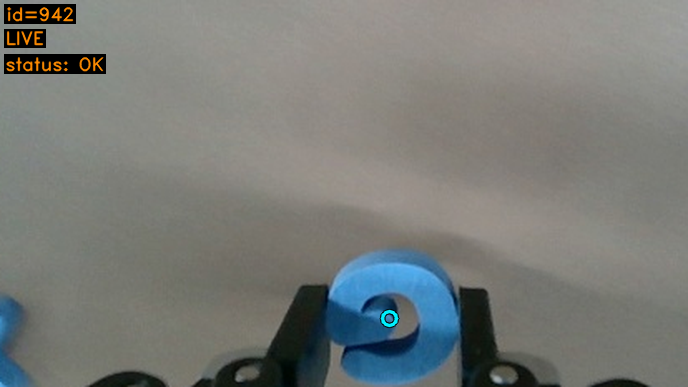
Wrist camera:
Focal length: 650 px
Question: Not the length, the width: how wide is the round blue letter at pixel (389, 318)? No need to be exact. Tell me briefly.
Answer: Probably around 31 millimetres.

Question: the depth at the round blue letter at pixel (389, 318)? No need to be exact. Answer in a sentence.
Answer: I'd estimate 150 millimetres.

